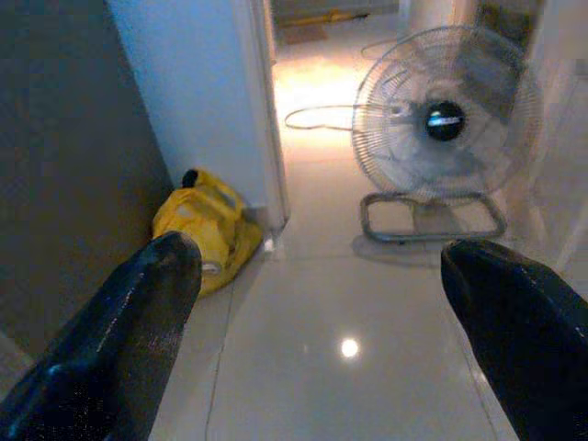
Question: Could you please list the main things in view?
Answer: Fan, yellow bag, tiled floor, walls, gripper fingers

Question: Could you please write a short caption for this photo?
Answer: Hallway seen between two dark gripper fingers

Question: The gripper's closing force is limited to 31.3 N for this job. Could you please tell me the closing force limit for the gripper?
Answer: 31.3 N

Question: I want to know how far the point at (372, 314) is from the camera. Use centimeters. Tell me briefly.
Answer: Roughly 92.1 cm from the viewpoint.

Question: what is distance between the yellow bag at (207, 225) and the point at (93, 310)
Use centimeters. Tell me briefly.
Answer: approx 87.7 cm

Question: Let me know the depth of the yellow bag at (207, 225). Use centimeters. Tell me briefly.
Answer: Depth: 92.5 cm.

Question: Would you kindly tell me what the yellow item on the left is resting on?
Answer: The tiled floor

